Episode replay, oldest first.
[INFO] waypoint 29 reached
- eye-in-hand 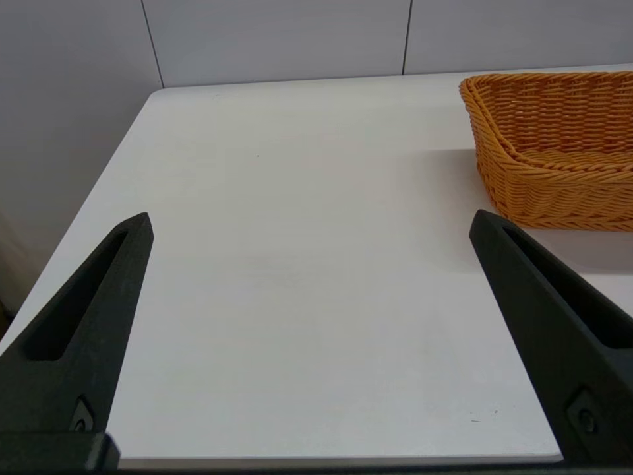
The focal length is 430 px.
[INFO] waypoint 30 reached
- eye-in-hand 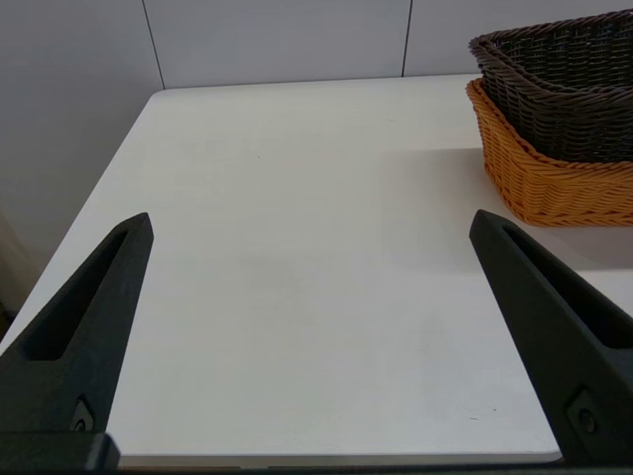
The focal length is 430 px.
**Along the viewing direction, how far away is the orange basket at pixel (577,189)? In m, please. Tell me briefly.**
Maybe 0.364 m.

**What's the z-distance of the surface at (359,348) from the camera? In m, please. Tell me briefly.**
0.324 m from the camera.

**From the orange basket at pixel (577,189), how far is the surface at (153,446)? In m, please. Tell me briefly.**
It comes to 0.377 m.

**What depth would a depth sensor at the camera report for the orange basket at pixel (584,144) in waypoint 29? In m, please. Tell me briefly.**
The orange basket at pixel (584,144) in waypoint 29 sits about 0.510 m away.

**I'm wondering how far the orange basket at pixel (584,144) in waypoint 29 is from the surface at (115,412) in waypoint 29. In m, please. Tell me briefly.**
approx 0.551 m

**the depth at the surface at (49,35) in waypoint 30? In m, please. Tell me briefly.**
The surface at (49,35) in waypoint 30 sits about 0.626 m away.

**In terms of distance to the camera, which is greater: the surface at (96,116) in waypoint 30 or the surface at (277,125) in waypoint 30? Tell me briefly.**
The surface at (96,116) in waypoint 30 is further away.

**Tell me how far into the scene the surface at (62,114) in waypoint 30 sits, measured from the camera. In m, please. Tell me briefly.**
Somewhere near 0.710 m.

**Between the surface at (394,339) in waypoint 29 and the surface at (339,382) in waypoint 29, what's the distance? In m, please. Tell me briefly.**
About 0.057 m apart.

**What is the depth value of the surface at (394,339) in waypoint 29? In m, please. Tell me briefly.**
Somewhere near 0.329 m.

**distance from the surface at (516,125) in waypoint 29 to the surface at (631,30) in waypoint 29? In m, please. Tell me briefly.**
Estimated: 0.393 m.

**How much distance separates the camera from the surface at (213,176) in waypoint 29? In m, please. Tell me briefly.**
Roughly 0.497 m.

